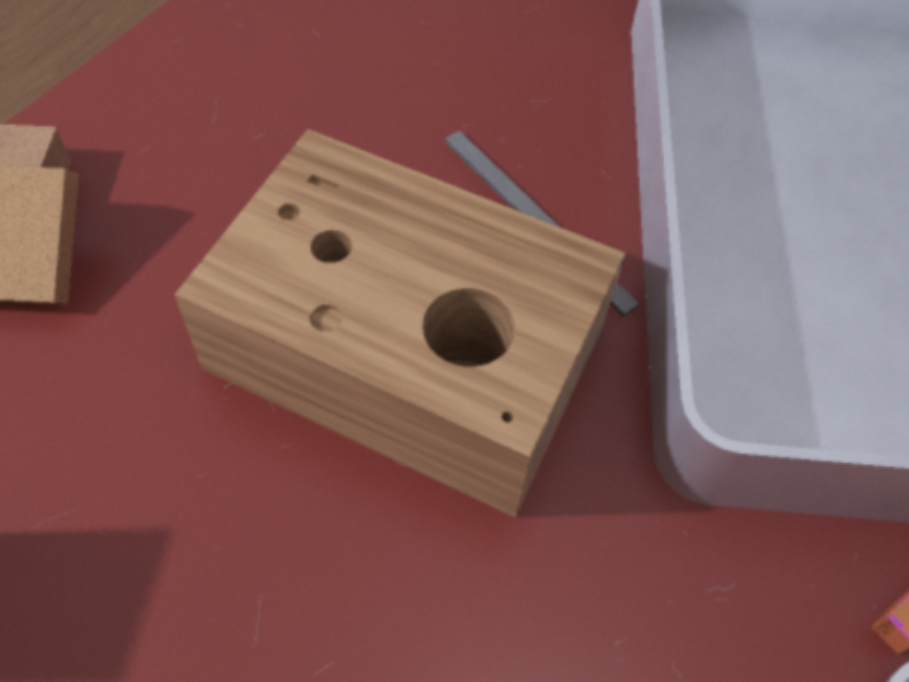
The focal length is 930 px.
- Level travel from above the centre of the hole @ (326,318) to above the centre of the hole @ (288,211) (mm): 67 millimetres
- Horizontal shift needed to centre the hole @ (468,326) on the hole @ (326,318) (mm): 66 millimetres
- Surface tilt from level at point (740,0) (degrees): 90 deg
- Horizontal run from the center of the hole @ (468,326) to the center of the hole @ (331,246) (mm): 80 millimetres
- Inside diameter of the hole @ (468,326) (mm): 43 millimetres
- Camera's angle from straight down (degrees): 31 deg
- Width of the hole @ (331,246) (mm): 20 millimetres
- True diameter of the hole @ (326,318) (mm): 15 millimetres
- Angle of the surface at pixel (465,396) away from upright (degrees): 90 deg
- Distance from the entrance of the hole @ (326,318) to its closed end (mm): 4 millimetres
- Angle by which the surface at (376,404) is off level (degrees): 90 deg
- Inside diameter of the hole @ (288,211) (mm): 11 millimetres
